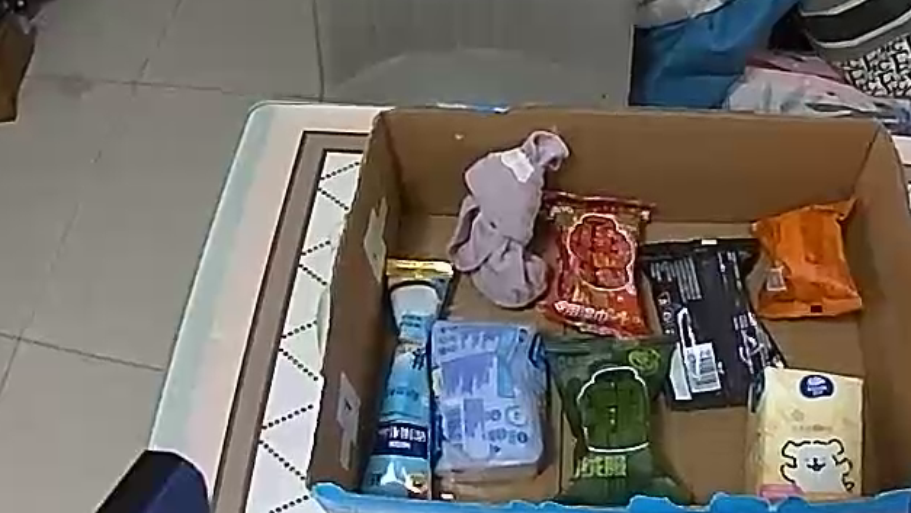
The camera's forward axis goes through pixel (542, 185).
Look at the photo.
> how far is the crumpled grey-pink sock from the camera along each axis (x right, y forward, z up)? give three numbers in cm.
(-3.2, 55.3, -1.6)
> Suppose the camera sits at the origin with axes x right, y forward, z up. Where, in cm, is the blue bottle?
(-9.1, 51.2, -11.8)
